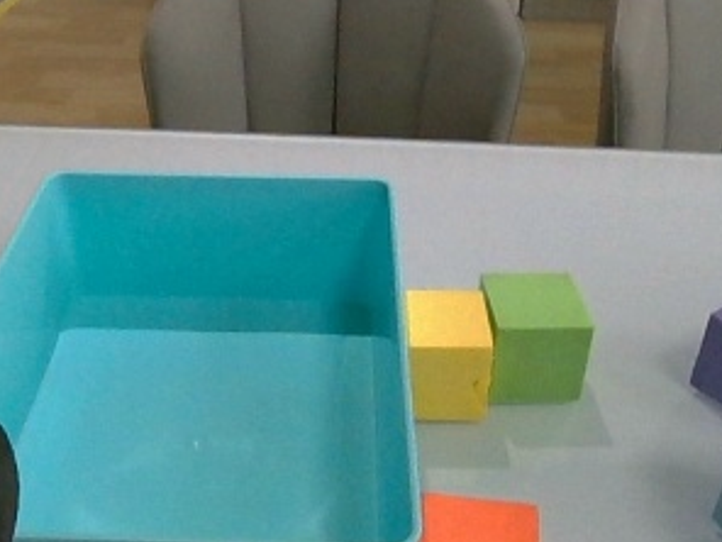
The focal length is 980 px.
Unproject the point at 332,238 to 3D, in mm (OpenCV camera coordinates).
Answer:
(-20, -23, 673)

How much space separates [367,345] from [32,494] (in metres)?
0.241

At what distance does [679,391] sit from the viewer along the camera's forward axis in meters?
0.647

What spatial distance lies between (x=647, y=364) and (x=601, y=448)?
0.095m

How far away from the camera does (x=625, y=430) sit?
0.613 metres

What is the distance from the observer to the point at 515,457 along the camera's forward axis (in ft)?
1.934

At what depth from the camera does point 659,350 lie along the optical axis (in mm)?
685

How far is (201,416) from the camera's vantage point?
603mm

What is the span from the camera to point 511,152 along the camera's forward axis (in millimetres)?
948

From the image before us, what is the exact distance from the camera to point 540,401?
0.626m

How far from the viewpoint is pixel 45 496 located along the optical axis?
54.2cm

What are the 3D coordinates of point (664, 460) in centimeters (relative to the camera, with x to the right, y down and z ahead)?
(18.0, 11.3, 59.1)

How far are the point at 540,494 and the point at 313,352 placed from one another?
18.2cm

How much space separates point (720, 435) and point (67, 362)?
1.379 feet

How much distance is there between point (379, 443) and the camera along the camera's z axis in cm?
57.5

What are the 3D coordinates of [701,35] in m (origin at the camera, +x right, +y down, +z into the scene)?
(0.410, -0.285, 1.195)
